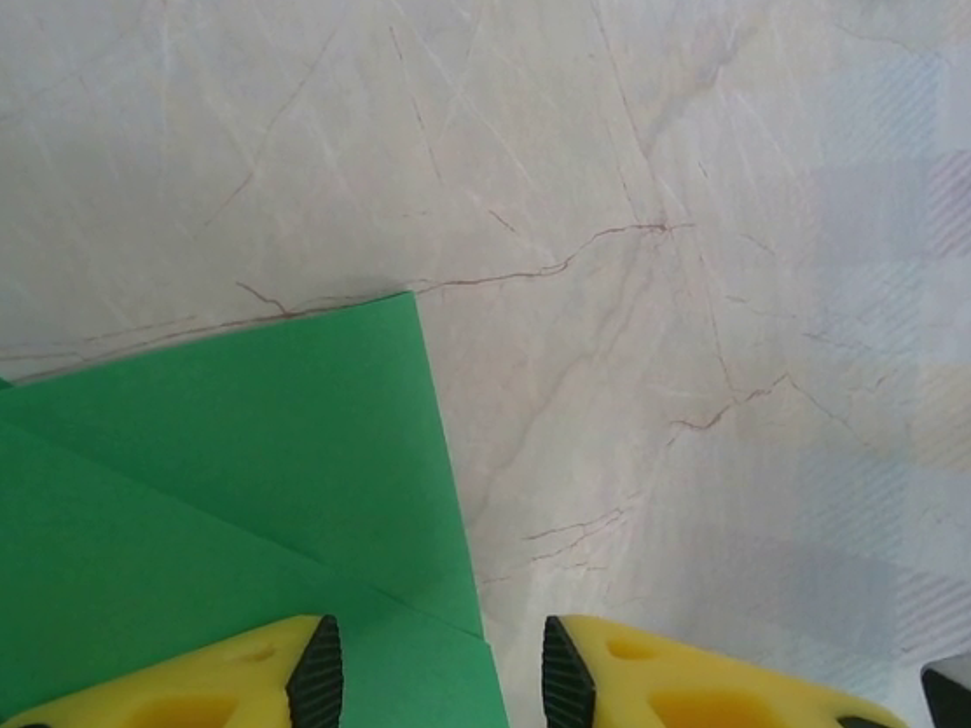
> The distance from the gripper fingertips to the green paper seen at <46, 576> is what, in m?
~0.05 m
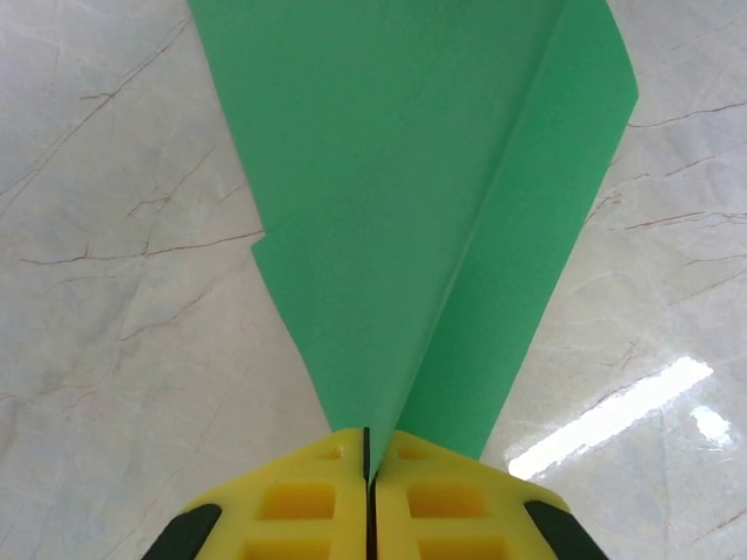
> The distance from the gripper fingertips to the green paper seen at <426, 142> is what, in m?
~0.07 m
